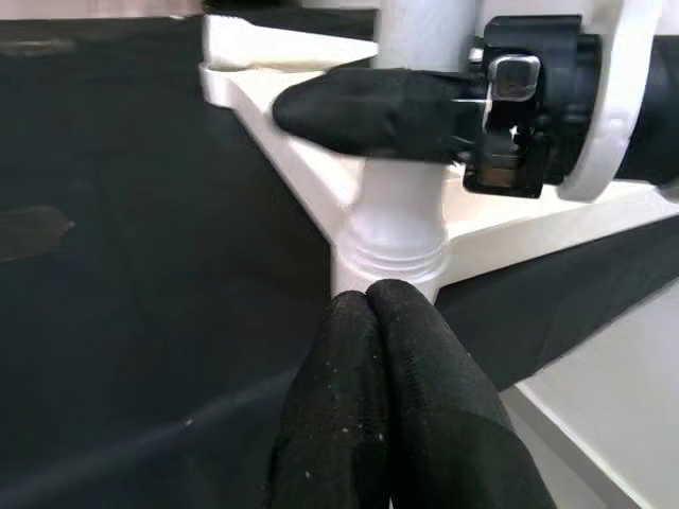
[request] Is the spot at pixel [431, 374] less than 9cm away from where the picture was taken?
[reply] yes
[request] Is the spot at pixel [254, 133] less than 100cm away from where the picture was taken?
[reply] yes
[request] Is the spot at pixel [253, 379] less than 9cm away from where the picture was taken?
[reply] no
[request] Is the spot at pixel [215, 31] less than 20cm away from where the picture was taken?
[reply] no
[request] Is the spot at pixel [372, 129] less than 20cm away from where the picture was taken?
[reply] yes
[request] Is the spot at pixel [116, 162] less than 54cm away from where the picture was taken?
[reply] yes
